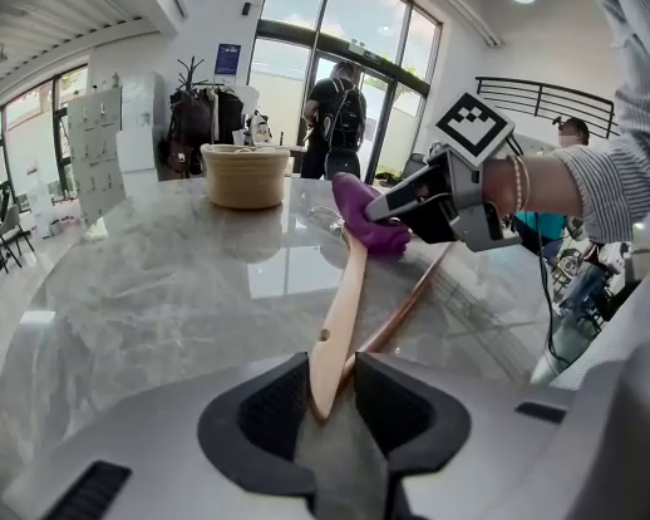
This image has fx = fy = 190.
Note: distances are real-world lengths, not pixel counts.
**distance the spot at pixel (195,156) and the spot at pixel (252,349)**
about 246.9 centimeters

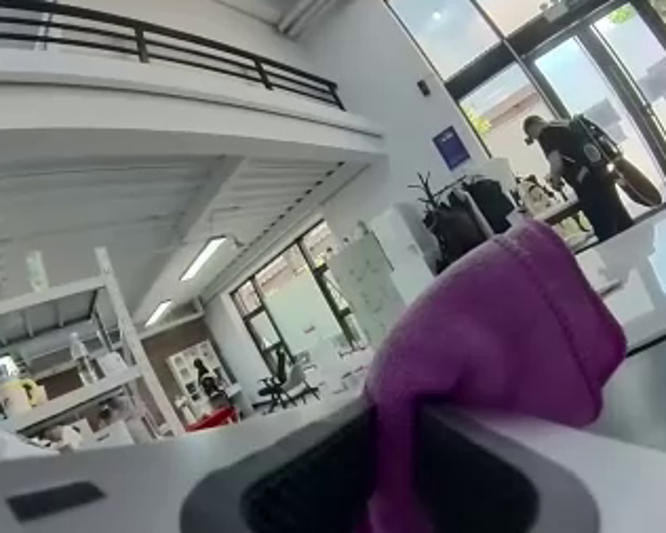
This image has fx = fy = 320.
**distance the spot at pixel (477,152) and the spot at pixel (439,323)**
about 367.3 centimeters

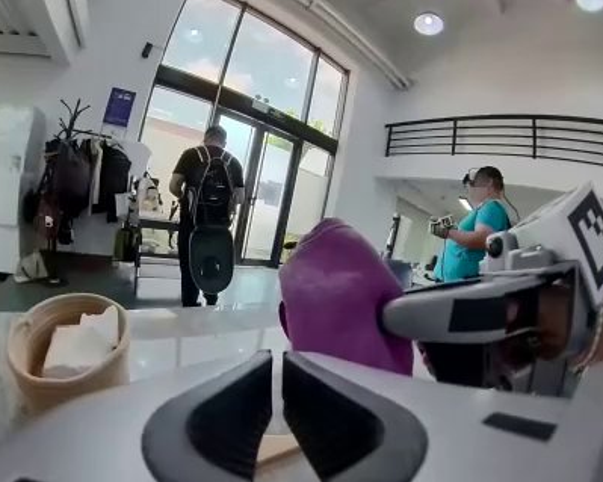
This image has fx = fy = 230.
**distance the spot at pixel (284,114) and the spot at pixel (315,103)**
about 85.4 centimeters

